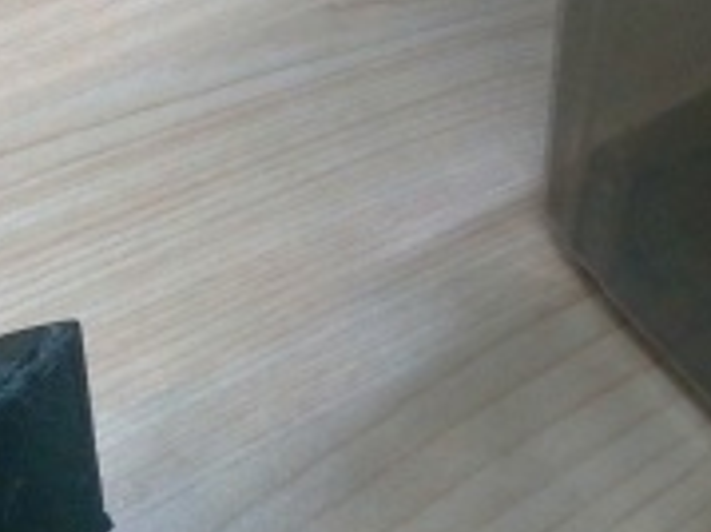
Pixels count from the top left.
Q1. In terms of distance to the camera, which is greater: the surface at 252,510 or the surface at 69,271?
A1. The surface at 69,271

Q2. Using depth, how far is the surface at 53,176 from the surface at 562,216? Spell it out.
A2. Ten centimetres

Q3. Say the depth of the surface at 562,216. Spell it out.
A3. Sixteen centimetres

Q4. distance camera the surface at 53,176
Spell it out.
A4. Eighteen centimetres

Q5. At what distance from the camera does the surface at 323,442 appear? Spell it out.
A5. Fourteen centimetres

